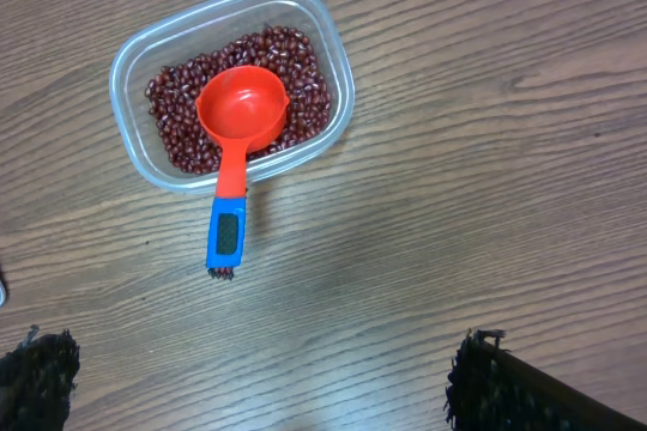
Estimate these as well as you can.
How far above or below the gripper's pointing line does the bowl at (201, 29) sit in the in-hand camera? Use m. Tell me briefly.
You need 0.076 meters up.
The scoop at (243, 101) - up or down from the gripper's centerline in the wrist image? Tell me briefly.
Up from the camera's view.
Forward distance along the gripper's axis, fingertips to the bowl at (201, 29)? Use m. Tell me briefly.
About 0.224 meters, forward only.
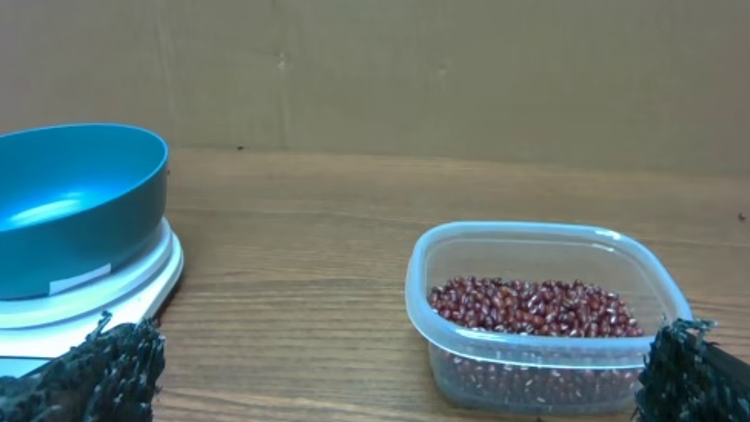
Forward distance along the gripper's axis, fingertips to the blue bowl at (45, 196)? Use m. Tell me briefly.
About 0.284 meters, forward only.
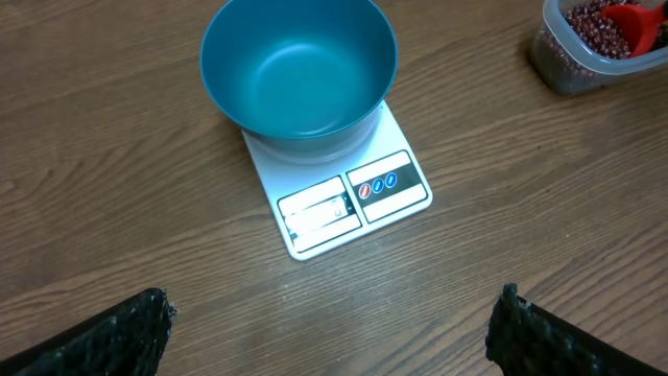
Forward distance along the gripper's axis, fingertips to the blue bowl at (300, 62)? Use m. Tell me briefly.
About 0.301 meters, forward only.
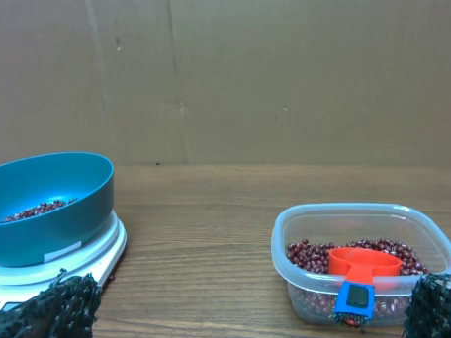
Forward distance along the gripper's axis, fingertips to the scoop at (356, 312)? Use m. Tell me briefly.
About 0.068 meters, forward only.
